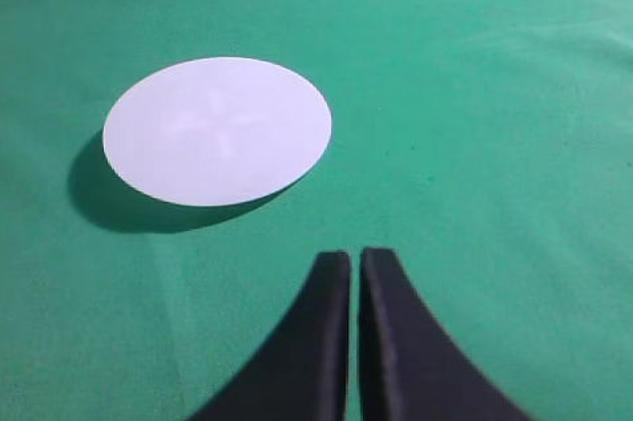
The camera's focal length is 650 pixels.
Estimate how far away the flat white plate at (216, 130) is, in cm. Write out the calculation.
Physical span: about 11.8 cm
Opposite edges: (103, 132), (331, 132)
Apparent span = 331 - 103 = 228 px
Distance = focal length * physical span / apparent span = 650 * 11.8 / 228 = 33.6 cm
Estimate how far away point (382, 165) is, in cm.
32.1
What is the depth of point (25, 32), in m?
0.458
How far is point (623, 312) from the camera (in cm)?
24.7
